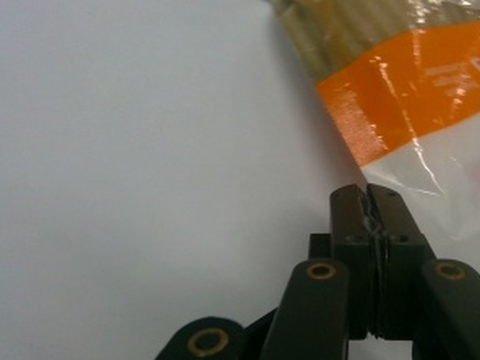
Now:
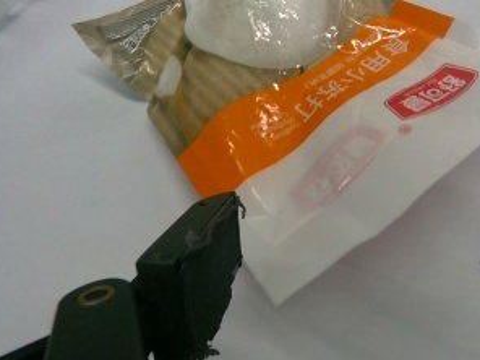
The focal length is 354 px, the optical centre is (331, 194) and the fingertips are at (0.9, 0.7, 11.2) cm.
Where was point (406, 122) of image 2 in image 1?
out of view
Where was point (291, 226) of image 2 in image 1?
[476, 218]
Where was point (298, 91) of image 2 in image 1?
[475, 41]
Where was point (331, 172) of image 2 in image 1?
out of view
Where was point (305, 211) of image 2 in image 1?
out of view
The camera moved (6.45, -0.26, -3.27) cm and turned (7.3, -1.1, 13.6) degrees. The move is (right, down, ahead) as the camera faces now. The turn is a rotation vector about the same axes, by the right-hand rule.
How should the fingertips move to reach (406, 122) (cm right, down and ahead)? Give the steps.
Same point in image 1: out of view, so can't triangulate
Depth by eye ≈ 15.4 cm
Right of the camera = (x − centre x) × depth / focal length = (406 − 331) × 15.4 / 354 = 3.3 cm
Down from the camera = (y − centre y) × depth / focal length = (122 − 194) × 15.4 / 354 = -3.1 cm
From the fingertips = (right, down, depth) − fingertips = (3.3, -3.1, 15.4) − (0.9, 0.7, 11.2) = (2.4, -3.8, 4.2) cm
Would the fingertips close on that exact spot? no
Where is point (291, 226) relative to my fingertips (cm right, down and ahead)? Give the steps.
Same point in image 1: (476, 218)
Lens distortion: small
With the camera's turn undone = (476, 218) rotated by (-7.3, 1.1, -13.6) degrees = (493, 227)
Disparity in x = 493 − 291 = 202 px
Pixels from centre = 493 − 331 = 162 px
Depth = (focal length × move right − pixels from centre × move ahead) / disparity = (354 × 6.45 − 162 × (-3.27)) / 202 = (2283.3 − (-529.74)) / 202 = 2813.04 / 202 = 13.9 cm
Right of the camera = (x − centre x) × depth / focal length = (291 − 331) × 13.9 / 354 = -1.6 cm
Down from the camera = (y − centre y) × depth / focal length = (226 − 194) × 13.9 / 354 = 1.3 cm
From the fingertips = (right, down, depth) − fingertips = (-1.6, 1.3, 13.9) − (0.9, 0.7, 11.2) = (-2.5, 0.6, 2.7) cm
Would the fingertips close on that exact spot? no
